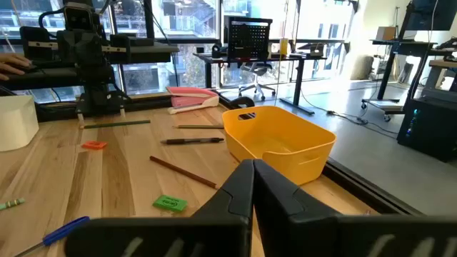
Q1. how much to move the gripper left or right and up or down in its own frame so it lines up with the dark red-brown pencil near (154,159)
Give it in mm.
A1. 166 mm left, 162 mm down.

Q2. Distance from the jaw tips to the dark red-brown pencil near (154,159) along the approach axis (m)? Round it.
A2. 0.31 m.

